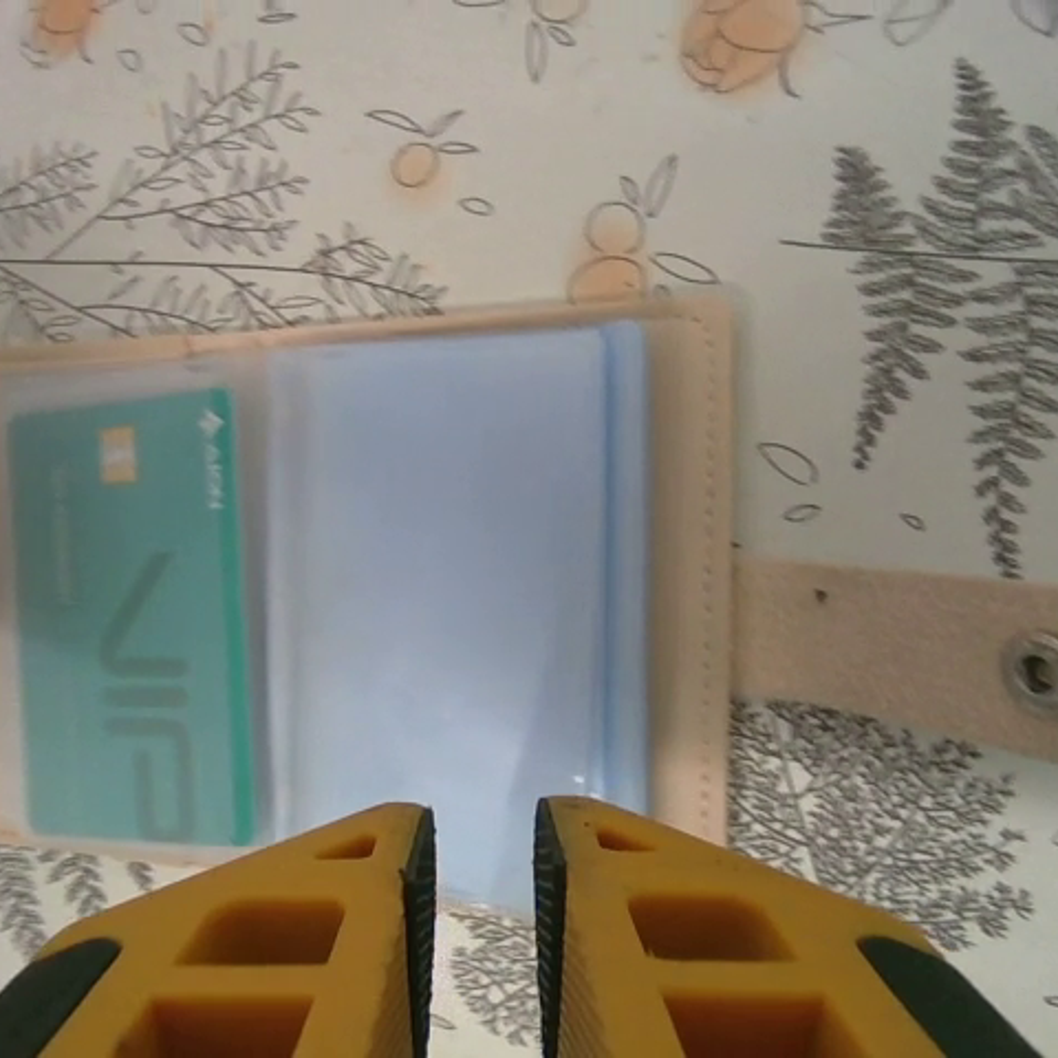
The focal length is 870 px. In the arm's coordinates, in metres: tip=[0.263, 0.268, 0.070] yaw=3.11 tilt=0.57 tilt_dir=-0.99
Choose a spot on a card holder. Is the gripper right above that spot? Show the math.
Card holder: at (347, 585)
Going straight down, the gripper lands at: (602, 729)
Error right in the image ≈ -0.047 m
Error up in the image ≈ 0.025 m
Image right, in the arm's axes = (cos(yaw), sin(yaw)) = (cos(3.11), sin(3.11)) = (-1.000, 0.032)
Image up, in the arm's axes = (-sin(yaw), cos(yaw)) = (-0.032, -1.000)
Move = error right × image right + error up × image up = -0.047 × (-1.000, 0.032) + 0.025 × (-0.032, -1.000) = (0.046, -0.027) m
New position = tip + move = (0.263, 0.268) + (0.046, -0.027) = (0.309, 0.241) m
Distance to move = √(0.046² + (-0.027)²) = 0.053 m
Lined up (within 0.02 m)? 0.053 ≥ 0.02, so no
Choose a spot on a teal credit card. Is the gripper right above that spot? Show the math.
Teal credit card: at (126, 618)
Going straight down, the gripper lands at: (602, 729)
Error right in the image ≈ -0.097 m
Error up in the image ≈ 0.017 m
Image right, in the arm's axes = (cos(yaw), sin(yaw)) = (cos(3.11), sin(3.11)) = (-1.000, 0.032)
Image up, in the arm's axes = (-sin(yaw), cos(yaw)) = (-0.032, -1.000)
Move = error right × image right + error up × image up = -0.097 × (-1.000, 0.032) + 0.017 × (-0.032, -1.000) = (0.096, -0.020) m
New position = tip + move = (0.263, 0.268) + (0.096, -0.020) = (0.359, 0.248) m
Distance to move = √(0.096² + (-0.020)²) = 0.098 m
Lined up (within 0.02 m)? 0.098 ≥ 0.02, so no
